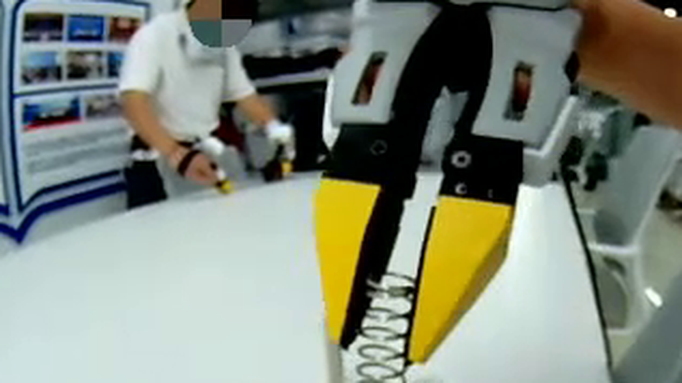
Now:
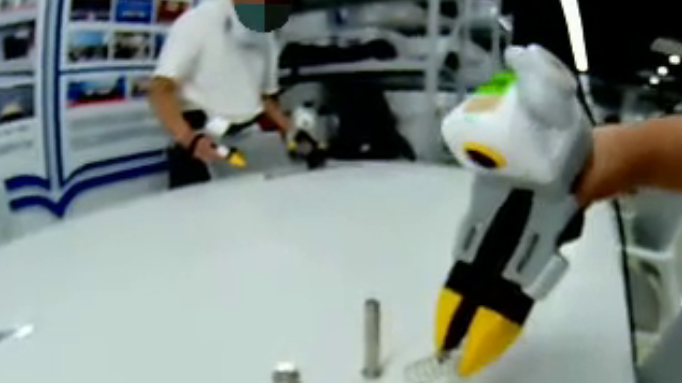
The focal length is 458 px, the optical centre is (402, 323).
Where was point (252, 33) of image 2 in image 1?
[206, 48]
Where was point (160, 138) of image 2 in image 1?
[116, 158]
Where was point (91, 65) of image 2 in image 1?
[45, 87]
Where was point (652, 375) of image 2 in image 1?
[629, 376]
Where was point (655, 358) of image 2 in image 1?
[630, 359]
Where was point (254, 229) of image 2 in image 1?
[212, 247]
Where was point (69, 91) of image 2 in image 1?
[24, 114]
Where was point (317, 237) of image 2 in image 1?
[275, 252]
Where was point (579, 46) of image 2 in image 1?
hidden
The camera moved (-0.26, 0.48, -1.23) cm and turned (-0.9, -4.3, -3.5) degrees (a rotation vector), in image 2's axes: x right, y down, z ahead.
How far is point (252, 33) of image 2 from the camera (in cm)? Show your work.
Same point in image 1: (206, 48)
Lens distortion: too large to triangulate
Estimated depth ≈ 132.7 cm
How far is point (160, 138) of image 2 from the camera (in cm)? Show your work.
Same point in image 1: (116, 158)
Lens distortion: too large to triangulate
Estimated depth ≈ 218.4 cm
